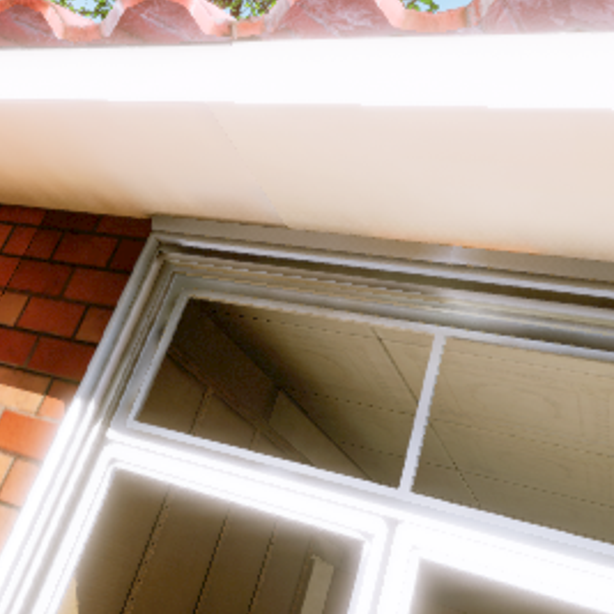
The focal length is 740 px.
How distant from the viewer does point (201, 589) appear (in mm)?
3082

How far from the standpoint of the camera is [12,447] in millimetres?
2237

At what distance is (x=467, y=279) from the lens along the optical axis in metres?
1.98

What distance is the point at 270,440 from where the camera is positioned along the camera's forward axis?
346 cm

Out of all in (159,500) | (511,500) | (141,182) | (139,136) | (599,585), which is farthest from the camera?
(511,500)

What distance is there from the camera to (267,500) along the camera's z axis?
6.40 ft

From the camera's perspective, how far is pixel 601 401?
3.00m

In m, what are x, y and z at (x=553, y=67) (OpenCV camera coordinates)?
(0.49, -0.49, 1.43)

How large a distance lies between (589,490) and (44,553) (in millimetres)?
3179

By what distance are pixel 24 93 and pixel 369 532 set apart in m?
1.46

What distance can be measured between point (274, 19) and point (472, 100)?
567mm

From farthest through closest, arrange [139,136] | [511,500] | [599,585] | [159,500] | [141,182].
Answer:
[511,500]
[159,500]
[141,182]
[139,136]
[599,585]

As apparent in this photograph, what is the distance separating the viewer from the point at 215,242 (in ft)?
7.55

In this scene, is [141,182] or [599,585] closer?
[599,585]

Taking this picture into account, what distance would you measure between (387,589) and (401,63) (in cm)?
118

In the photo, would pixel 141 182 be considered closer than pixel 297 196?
No

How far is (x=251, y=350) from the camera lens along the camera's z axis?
3847 millimetres

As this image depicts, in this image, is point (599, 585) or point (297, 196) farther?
point (297, 196)

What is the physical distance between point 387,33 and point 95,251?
121 centimetres

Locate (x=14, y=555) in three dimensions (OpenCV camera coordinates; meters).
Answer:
(-0.78, 0.64, 2.07)

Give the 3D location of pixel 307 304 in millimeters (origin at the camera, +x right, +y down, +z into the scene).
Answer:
(-2, -23, 2163)

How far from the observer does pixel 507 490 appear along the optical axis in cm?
491

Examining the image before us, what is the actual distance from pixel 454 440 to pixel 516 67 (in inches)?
119
